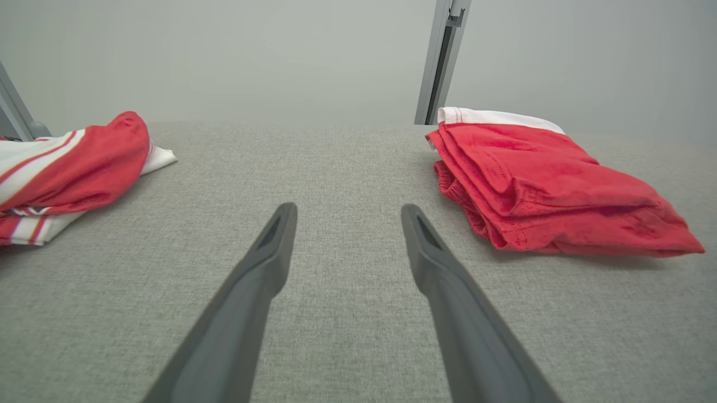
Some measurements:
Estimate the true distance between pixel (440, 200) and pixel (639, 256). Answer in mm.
About 154 mm

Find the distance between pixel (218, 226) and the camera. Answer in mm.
About 212 mm

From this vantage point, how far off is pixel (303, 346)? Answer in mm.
About 146 mm

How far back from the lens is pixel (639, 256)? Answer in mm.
About 200 mm

